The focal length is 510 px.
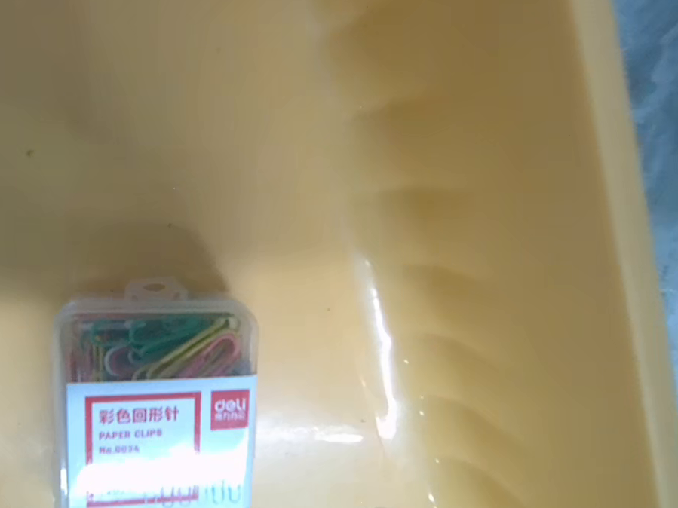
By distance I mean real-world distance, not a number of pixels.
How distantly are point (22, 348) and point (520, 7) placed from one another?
14.3 cm

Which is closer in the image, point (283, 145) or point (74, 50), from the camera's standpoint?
point (74, 50)

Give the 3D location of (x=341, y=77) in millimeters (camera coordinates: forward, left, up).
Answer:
(149, 1, 47)

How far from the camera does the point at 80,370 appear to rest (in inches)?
4.56

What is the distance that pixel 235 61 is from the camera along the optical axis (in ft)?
0.458

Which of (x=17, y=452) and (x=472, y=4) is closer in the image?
(x=472, y=4)

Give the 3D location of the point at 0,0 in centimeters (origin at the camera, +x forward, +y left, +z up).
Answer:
(11.3, 8.7, 6.2)

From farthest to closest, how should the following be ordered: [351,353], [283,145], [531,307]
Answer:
[351,353], [283,145], [531,307]

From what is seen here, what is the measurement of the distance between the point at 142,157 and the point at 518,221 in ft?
0.309

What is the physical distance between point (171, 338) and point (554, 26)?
100 mm

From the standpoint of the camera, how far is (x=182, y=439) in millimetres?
126

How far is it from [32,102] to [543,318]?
0.135 metres

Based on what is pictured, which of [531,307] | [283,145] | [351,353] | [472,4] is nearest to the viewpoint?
[472,4]

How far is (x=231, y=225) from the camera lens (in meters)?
0.149

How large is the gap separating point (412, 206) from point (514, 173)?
35 millimetres

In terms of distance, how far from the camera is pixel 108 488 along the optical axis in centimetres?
12.1

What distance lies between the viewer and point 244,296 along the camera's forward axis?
15.4cm

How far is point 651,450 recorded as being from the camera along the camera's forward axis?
4.73 inches

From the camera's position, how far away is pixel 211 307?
0.437 ft

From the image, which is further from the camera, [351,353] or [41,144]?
[351,353]

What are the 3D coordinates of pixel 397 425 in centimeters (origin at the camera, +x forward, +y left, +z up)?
(18.1, -1.7, -5.3)

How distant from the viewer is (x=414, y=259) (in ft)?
0.512
